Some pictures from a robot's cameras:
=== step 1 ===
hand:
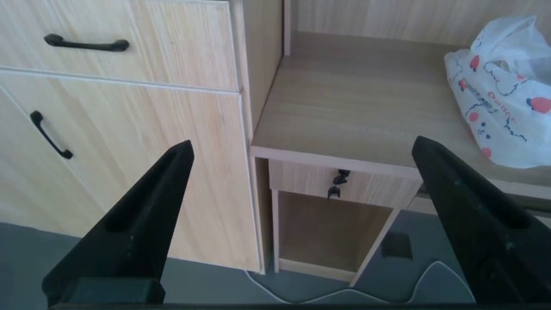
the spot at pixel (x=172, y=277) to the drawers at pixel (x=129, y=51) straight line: 81.4 cm
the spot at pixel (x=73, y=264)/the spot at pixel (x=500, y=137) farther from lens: the spot at pixel (x=500, y=137)
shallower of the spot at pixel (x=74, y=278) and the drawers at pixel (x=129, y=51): the spot at pixel (x=74, y=278)
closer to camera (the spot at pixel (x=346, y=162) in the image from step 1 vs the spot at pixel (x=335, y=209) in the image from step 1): the spot at pixel (x=346, y=162) in the image from step 1
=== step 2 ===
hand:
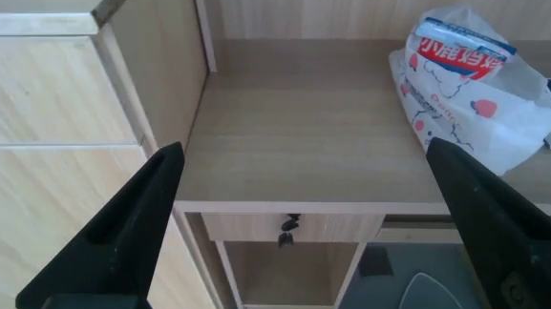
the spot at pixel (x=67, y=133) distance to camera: 32.5 cm
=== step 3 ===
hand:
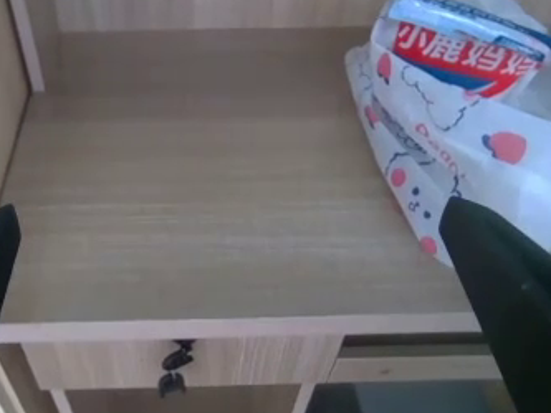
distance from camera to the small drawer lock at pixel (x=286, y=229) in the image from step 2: 44.4 cm
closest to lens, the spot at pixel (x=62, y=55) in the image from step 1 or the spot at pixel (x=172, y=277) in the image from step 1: the spot at pixel (x=62, y=55) in the image from step 1
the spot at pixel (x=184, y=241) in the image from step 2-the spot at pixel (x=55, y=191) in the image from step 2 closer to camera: the spot at pixel (x=55, y=191) in the image from step 2
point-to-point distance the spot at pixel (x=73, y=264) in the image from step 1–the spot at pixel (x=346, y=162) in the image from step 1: 42.2 cm
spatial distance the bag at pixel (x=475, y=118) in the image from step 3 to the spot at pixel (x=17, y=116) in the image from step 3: 41.0 cm
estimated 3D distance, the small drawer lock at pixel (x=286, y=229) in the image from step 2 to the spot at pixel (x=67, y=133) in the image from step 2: 29.6 cm
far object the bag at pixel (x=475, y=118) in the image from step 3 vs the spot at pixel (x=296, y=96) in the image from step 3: the spot at pixel (x=296, y=96) in the image from step 3
